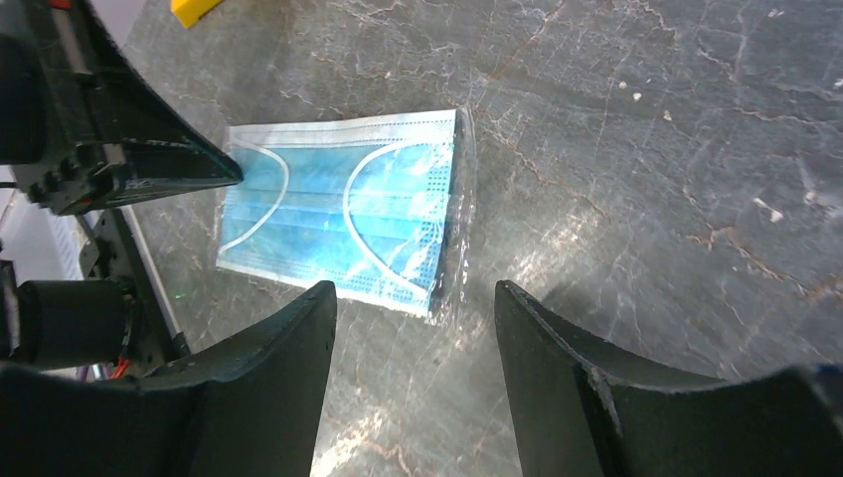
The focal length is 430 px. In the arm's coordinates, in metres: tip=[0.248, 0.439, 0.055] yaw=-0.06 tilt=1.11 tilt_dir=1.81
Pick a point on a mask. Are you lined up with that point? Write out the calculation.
Mask: pixel (338, 214)
Spot straight below the gripper: (470, 290)
Gap right in the image ~ -0.078 m
Gap up in the image ~ 0.042 m
Image right, in the arm's axes = (cos(yaw), sin(yaw)) = (cos(-0.06), sin(-0.06)) = (0.998, -0.060)
Image up, in the arm's axes = (-sin(yaw), cos(yaw)) = (0.060, 0.998)
Move = gap right * image right + gap up * image up = -0.078 * (0.998, -0.060) + 0.042 * (0.060, 0.998) = (-0.075, 0.047) m
Goal = tip + move = (0.248, 0.439) + (-0.075, 0.047) = (0.173, 0.486) m
Distance to move = sqrt((-0.075)**2 + 0.047**2) = 0.089 m
Lined up (within 0.02 m)? 0.089 >= 0.02, so no
